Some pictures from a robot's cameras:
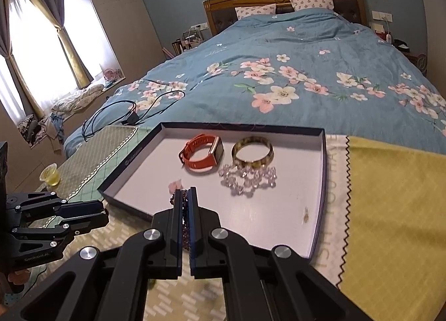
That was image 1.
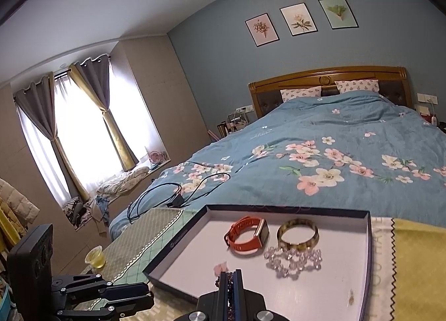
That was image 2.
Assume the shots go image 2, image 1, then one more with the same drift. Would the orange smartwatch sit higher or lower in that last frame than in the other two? higher
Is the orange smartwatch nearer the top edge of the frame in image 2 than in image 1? no
